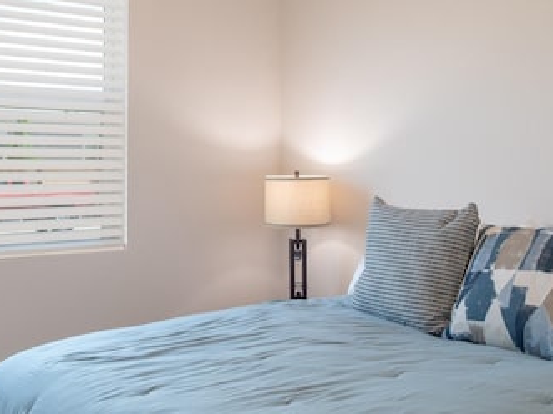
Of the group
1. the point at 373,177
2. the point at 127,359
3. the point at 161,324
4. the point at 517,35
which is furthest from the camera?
the point at 373,177

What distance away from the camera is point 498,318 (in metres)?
2.31

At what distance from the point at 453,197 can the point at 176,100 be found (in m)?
1.39

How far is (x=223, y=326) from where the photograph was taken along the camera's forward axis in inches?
97.6

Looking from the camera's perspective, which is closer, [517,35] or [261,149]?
[517,35]

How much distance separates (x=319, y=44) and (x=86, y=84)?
125 cm

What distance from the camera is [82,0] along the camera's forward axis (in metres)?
3.22

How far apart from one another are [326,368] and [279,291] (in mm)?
2058

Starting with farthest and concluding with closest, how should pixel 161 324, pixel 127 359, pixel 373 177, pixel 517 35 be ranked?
pixel 373 177 > pixel 517 35 > pixel 161 324 > pixel 127 359

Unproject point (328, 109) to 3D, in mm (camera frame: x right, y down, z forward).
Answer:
(259, -503, 3735)

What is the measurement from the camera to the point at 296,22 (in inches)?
153

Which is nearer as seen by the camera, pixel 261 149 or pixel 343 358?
pixel 343 358

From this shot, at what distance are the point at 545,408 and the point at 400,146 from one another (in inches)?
71.8

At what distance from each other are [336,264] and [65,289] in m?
1.39

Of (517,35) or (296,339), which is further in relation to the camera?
(517,35)

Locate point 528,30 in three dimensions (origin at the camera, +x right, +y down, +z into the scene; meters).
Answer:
(0.97, -0.68, 2.91)

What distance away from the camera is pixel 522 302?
2266 millimetres

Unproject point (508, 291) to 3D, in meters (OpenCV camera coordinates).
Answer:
(0.71, 0.26, 2.32)

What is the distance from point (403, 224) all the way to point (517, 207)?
0.52 m

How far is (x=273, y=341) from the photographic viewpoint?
228cm

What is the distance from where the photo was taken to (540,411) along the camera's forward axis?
170 cm

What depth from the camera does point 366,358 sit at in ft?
6.92

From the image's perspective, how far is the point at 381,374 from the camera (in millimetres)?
1951
